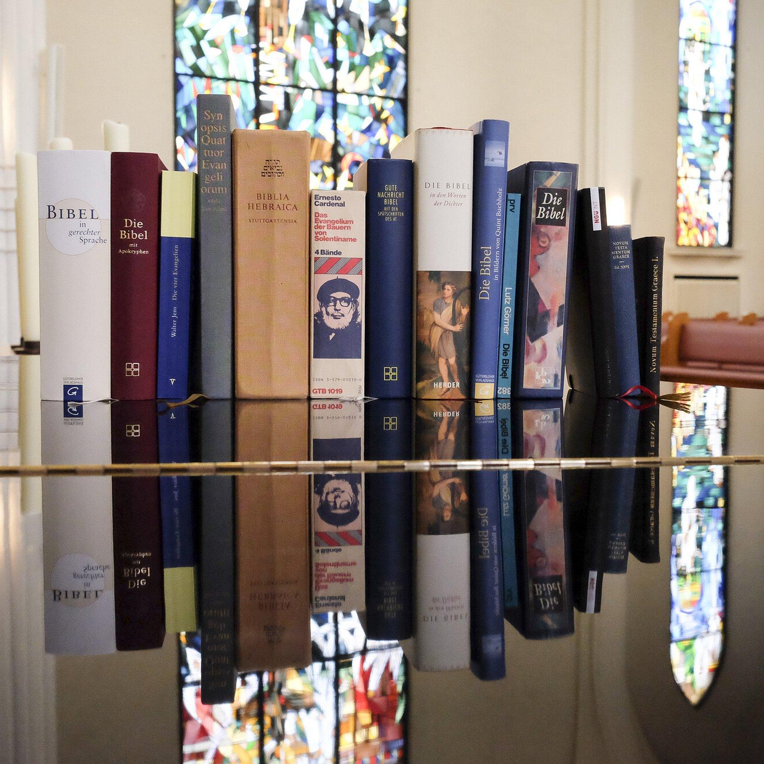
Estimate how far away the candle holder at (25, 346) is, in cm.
166.4
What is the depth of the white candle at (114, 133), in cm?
147.1
